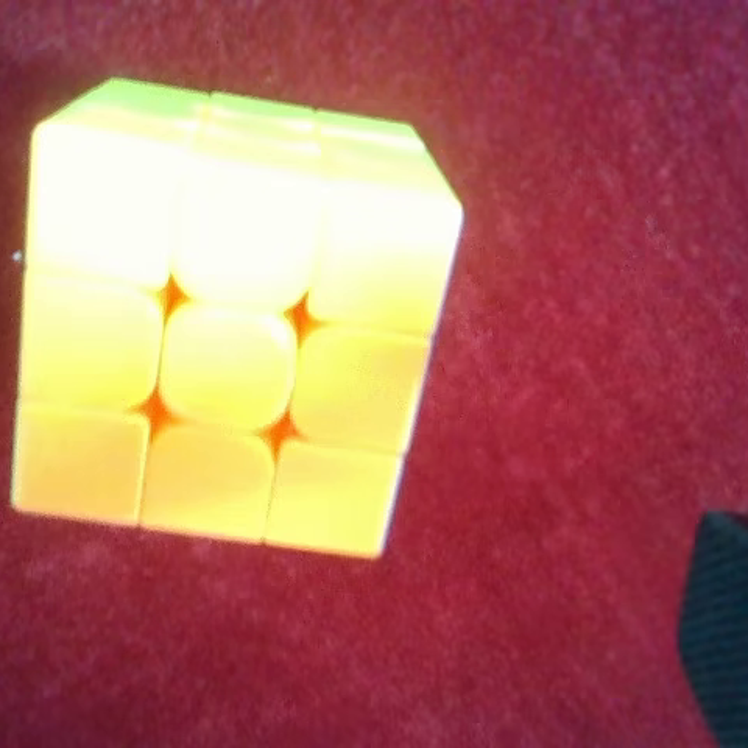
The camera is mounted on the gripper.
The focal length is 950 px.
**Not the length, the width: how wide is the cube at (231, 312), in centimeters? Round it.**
6 cm.

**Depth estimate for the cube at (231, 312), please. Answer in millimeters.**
134 mm.

